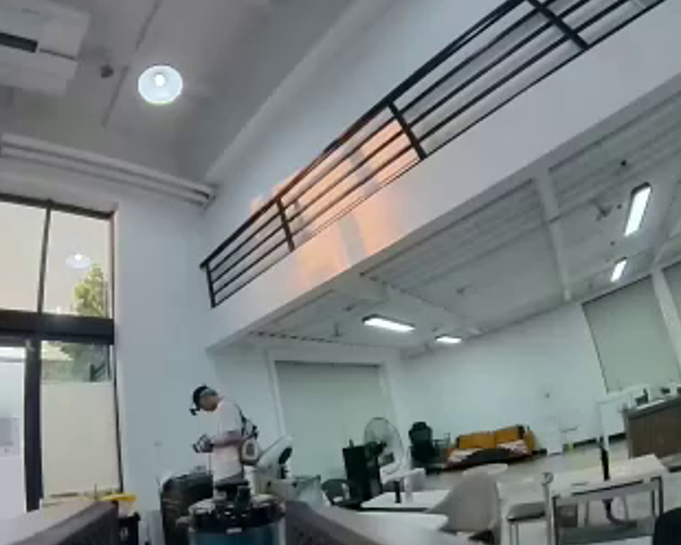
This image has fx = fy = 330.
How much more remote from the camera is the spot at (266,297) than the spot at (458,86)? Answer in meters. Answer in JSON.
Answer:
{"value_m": 0.67}
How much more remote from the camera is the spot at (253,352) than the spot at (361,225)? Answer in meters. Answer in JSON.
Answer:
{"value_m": 1.71}
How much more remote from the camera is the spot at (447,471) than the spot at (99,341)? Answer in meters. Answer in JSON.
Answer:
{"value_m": 3.23}
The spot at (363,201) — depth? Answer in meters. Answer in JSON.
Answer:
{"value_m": 3.09}
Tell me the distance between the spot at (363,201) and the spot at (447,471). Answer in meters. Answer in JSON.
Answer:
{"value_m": 5.90}
